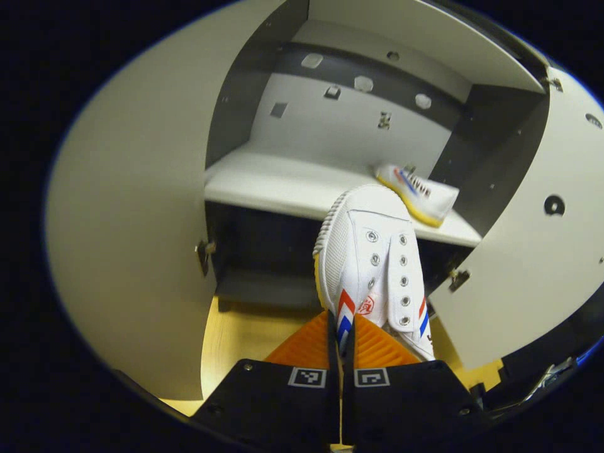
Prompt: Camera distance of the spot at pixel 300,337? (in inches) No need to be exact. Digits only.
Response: 4

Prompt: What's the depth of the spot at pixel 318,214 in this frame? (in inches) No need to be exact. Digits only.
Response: 11

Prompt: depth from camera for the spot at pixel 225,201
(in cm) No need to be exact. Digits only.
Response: 27

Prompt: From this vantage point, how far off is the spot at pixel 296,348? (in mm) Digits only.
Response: 88

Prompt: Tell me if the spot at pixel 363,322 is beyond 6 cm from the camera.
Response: Yep.

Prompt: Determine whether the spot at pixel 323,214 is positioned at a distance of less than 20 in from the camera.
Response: Yep.

